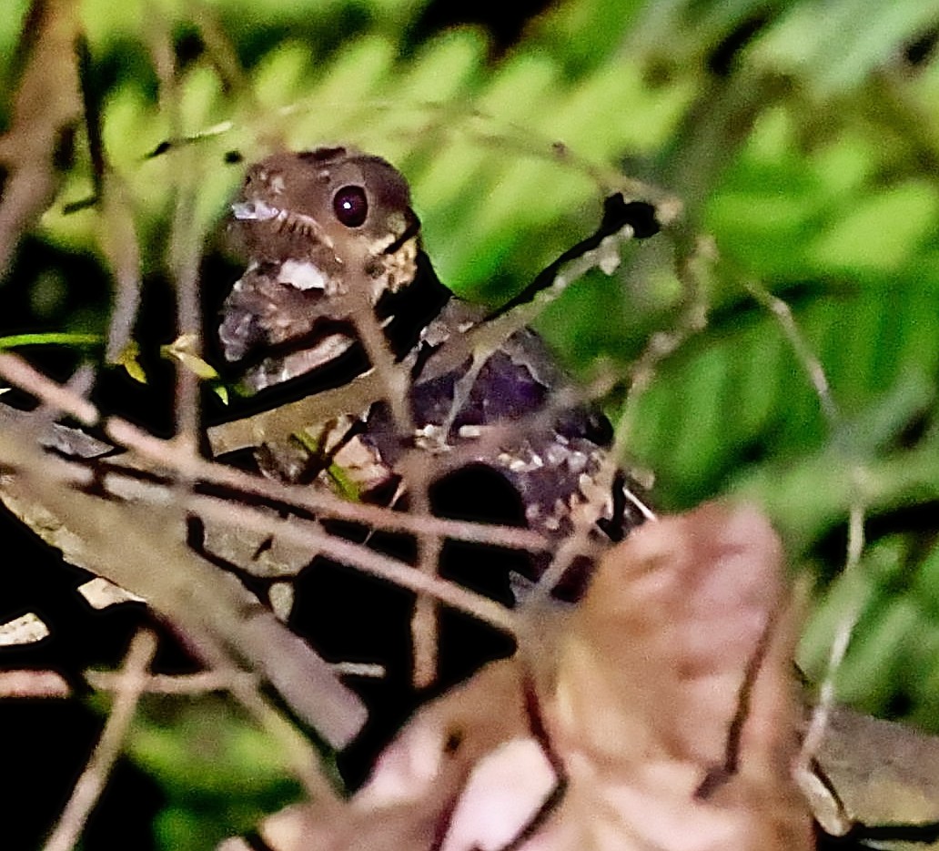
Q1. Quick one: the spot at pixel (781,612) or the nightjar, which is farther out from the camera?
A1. the nightjar

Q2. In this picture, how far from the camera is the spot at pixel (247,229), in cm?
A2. 54 cm

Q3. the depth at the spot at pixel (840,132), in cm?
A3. 50 cm

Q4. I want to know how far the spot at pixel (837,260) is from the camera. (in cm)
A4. 50 cm

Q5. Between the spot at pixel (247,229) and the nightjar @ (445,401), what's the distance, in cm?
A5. 8 cm

